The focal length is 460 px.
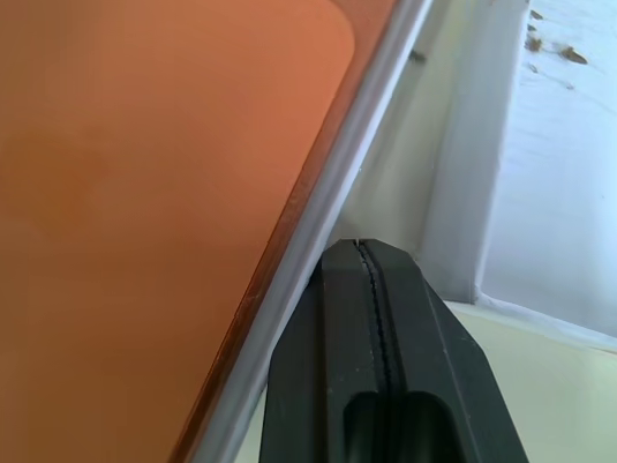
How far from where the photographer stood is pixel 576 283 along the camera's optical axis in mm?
108

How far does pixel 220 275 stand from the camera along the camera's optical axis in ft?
0.266

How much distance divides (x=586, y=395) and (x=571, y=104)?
0.073 metres

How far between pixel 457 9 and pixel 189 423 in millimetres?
113

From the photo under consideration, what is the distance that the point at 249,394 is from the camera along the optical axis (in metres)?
0.074

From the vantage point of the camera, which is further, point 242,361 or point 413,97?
point 413,97

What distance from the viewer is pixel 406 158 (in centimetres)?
10.9

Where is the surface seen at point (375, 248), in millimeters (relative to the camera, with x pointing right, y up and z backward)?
(12, -3, -80)

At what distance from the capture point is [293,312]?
7.0 centimetres

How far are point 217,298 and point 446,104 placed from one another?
0.074 meters

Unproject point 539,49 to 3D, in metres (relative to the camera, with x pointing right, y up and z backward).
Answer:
(0.061, 0.048, -0.118)

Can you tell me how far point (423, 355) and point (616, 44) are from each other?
0.113 meters

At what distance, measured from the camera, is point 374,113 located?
0.088 metres

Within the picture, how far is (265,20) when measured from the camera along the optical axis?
0.086 metres

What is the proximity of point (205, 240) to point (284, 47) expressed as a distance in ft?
0.130

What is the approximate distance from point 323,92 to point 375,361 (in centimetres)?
5.1

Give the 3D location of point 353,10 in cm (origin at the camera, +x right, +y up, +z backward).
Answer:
(0.9, 4.4, -8.9)

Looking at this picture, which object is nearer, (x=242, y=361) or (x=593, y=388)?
(x=242, y=361)

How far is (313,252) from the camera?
0.256 ft

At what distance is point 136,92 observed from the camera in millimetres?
82

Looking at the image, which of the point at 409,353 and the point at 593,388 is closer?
the point at 409,353
